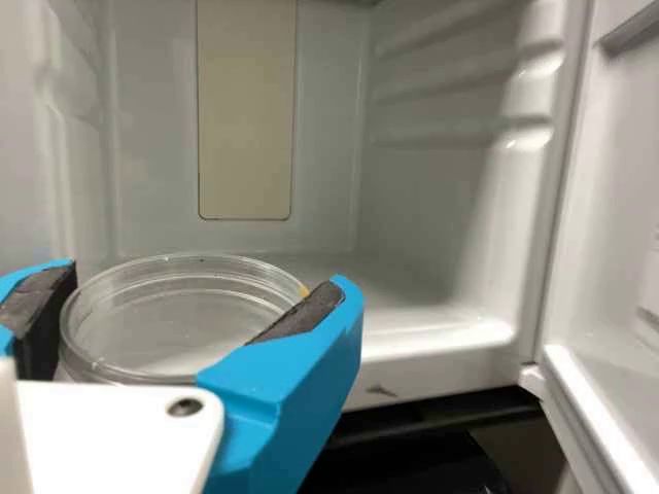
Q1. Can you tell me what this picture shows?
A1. A blue gripper with dark pads holds a clear round dish in front of an empty white fridge-like compartment with its door open.

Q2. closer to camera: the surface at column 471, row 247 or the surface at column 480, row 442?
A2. The surface at column 480, row 442.

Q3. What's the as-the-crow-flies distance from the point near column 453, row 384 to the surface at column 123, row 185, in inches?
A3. 14.4 inches.

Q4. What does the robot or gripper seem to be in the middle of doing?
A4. Moving a clear dish into or out of a fridge-like compartment

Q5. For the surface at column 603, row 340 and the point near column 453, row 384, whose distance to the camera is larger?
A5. The point near column 453, row 384.

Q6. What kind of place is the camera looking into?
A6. An open, empty fridge-like compartment

